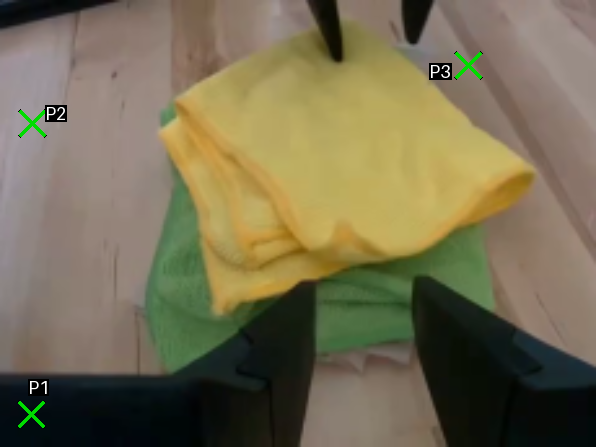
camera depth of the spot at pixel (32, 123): 0.332 metres
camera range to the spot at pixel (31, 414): 0.037 metres
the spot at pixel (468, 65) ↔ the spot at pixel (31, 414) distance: 0.313 metres
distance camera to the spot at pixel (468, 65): 0.281 metres
